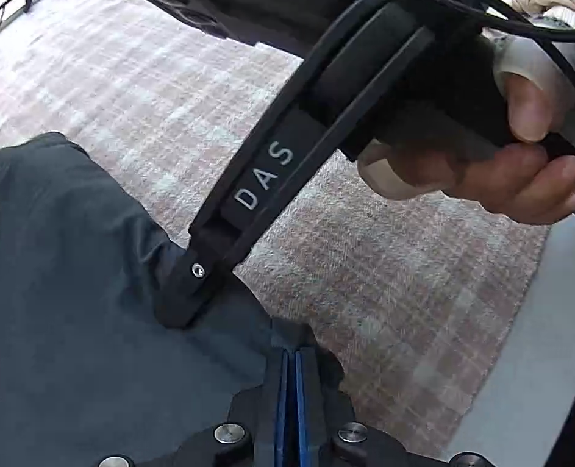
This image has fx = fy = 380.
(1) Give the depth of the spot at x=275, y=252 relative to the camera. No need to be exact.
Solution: approximately 24 centimetres
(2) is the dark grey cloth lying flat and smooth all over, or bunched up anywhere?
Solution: It's bunched up near the gripper, not flat all over.
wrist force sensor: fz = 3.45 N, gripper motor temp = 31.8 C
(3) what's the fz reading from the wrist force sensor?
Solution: The wrist force sensor reads fz = 3.45 N.
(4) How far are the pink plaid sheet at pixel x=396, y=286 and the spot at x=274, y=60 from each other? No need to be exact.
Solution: approximately 22 centimetres
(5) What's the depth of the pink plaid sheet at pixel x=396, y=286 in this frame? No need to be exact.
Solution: approximately 23 centimetres
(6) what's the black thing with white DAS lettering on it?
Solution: A gripper finger
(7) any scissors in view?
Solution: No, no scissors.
